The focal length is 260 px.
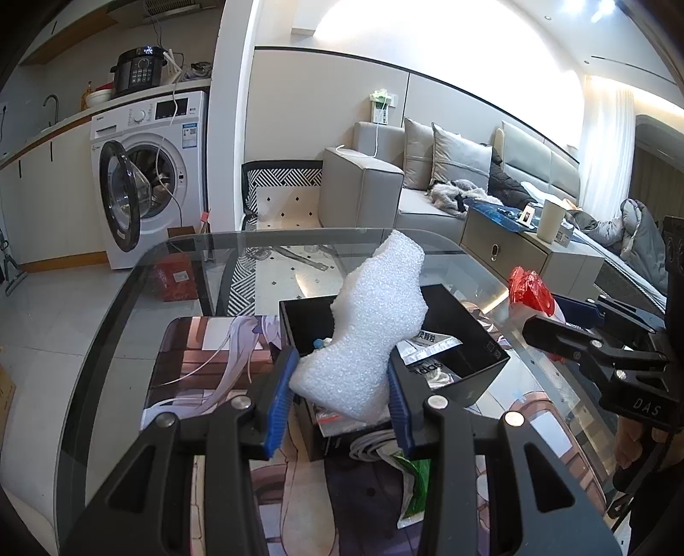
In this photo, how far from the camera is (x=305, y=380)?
8.9cm

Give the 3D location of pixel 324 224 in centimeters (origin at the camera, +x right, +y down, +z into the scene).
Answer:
(-10.1, -37.6, 161.8)

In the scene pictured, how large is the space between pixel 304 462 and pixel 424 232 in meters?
0.58

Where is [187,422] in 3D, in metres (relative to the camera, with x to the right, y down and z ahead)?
(-0.051, 0.046, 0.068)

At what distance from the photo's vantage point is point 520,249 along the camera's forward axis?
71.2 centimetres

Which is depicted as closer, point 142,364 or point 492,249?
point 142,364

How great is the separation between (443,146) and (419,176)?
0.824 ft

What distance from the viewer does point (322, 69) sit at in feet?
4.05

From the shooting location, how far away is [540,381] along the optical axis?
253mm

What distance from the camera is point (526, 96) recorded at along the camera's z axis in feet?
5.08

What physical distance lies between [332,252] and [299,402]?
41.1cm

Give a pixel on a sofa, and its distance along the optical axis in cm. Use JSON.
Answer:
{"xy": [384, 188], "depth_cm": 100.5}

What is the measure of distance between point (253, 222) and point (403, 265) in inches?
66.28

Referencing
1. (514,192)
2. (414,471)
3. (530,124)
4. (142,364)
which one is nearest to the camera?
(414,471)

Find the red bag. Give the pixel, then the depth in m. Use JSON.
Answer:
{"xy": [530, 291], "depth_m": 0.132}

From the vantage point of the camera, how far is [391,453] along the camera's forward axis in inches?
6.05

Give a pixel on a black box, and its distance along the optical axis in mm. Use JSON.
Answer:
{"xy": [470, 325], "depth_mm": 235}

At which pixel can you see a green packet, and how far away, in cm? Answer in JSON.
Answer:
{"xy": [412, 483], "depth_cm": 14.7}

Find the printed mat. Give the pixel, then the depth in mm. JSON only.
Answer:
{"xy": [205, 368], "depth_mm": 234}

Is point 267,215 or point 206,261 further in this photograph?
point 267,215

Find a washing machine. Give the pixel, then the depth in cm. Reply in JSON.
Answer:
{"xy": [145, 179], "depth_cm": 74.2}

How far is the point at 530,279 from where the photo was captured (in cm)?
13.8

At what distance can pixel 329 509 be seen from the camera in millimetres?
141
